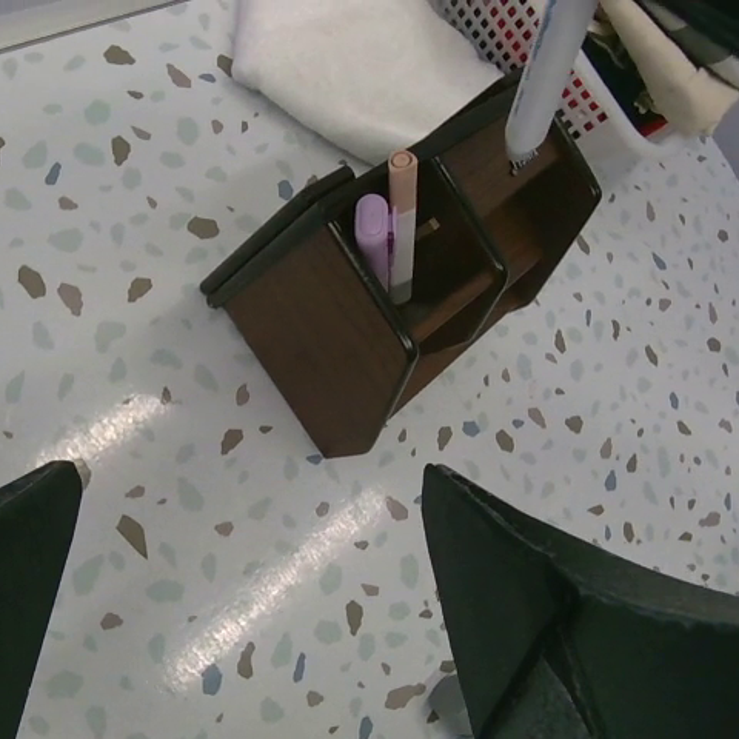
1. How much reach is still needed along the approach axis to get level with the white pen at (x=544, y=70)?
101 mm
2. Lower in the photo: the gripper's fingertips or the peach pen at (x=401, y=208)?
the gripper's fingertips
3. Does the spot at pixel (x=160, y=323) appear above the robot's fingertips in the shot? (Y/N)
Y
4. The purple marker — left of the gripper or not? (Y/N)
N
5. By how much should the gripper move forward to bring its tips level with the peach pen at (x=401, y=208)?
153 mm
